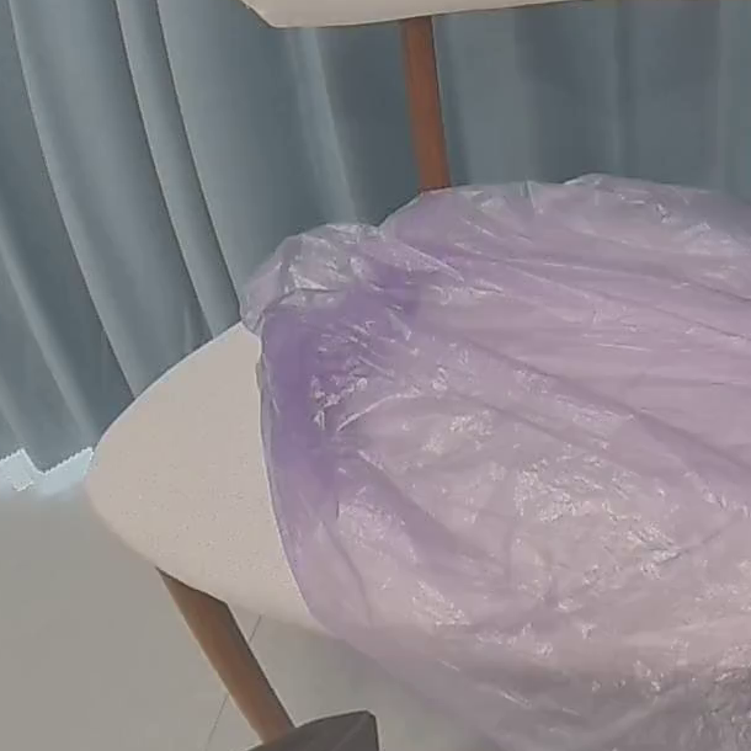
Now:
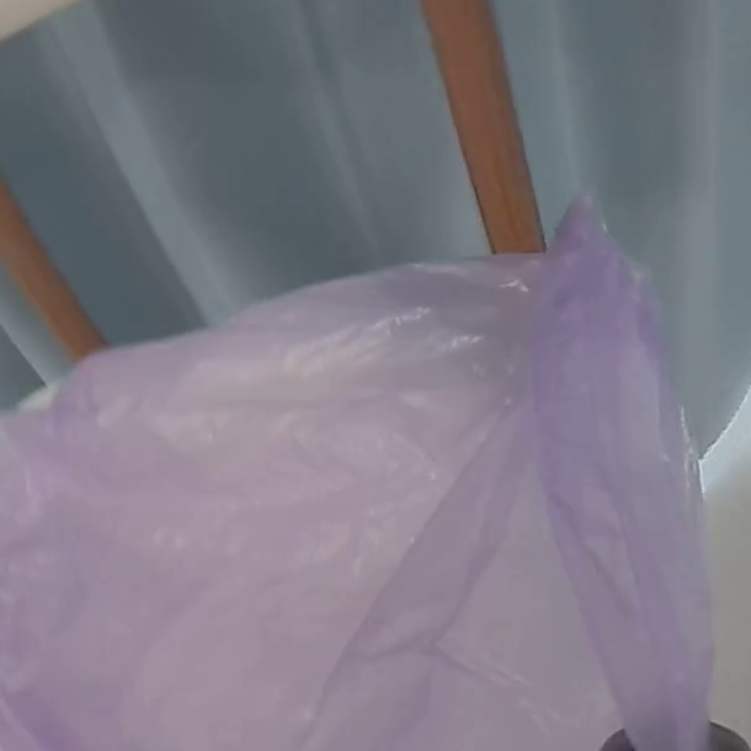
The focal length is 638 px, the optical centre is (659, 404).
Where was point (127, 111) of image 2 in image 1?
[510, 94]
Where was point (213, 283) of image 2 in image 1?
hidden
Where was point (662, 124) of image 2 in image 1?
out of view
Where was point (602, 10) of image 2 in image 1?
out of view
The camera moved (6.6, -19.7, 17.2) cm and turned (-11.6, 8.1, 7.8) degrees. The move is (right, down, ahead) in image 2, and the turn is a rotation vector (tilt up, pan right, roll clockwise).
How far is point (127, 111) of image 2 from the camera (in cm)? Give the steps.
In image 1: (510, 94)
Lens distortion: too large to triangulate
Depth: about 30.5 cm
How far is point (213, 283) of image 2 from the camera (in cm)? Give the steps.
In image 1: hidden, so can't triangulate
Depth: about 39.4 cm
